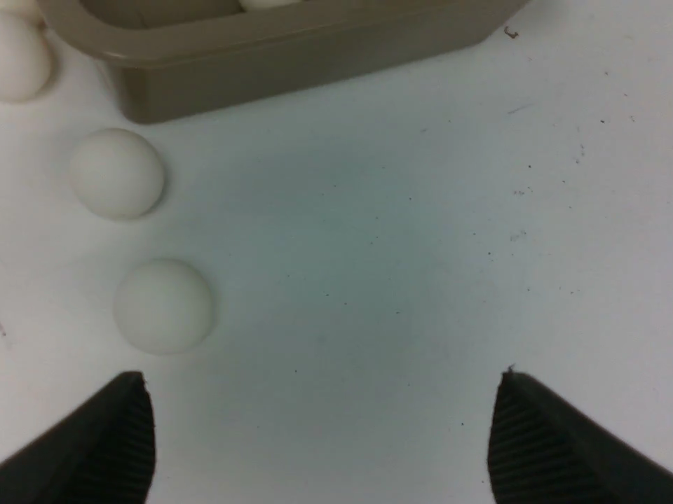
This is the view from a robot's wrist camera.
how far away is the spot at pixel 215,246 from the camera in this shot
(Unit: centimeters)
30.8
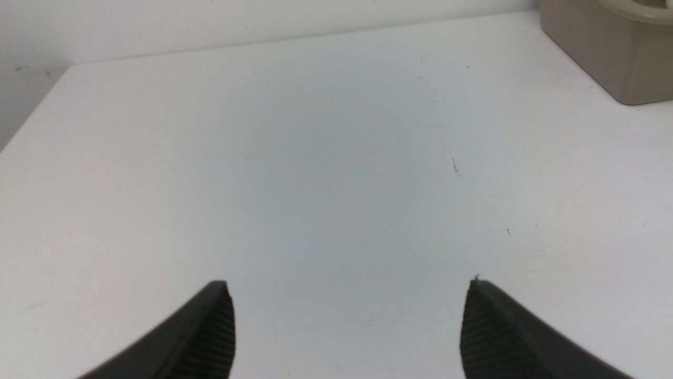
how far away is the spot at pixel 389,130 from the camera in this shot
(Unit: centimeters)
43.0
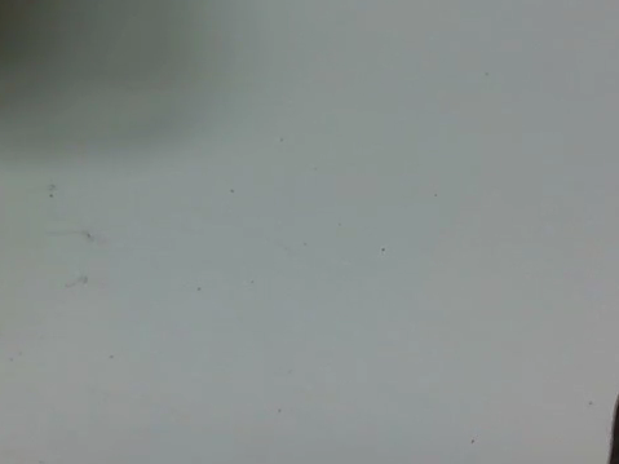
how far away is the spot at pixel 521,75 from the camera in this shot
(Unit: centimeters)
49.6
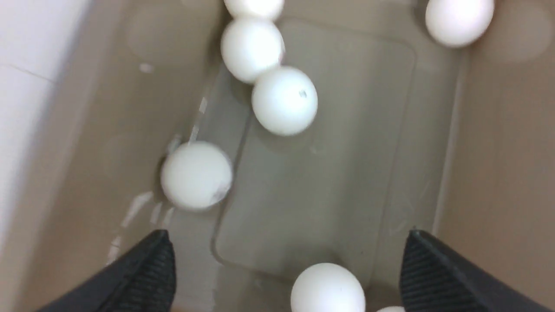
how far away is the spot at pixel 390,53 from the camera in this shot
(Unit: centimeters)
27.7
